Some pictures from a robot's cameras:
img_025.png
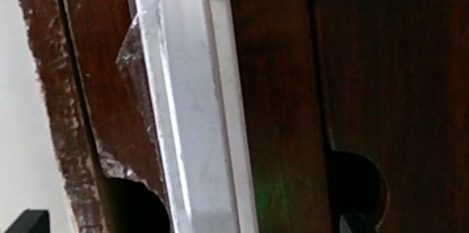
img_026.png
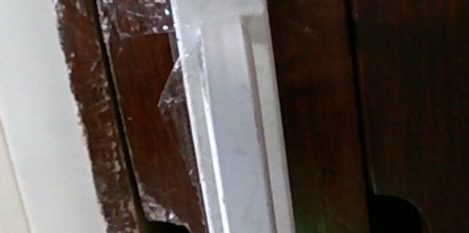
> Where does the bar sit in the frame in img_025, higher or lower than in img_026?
Higher.
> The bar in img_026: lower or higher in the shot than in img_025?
Lower.
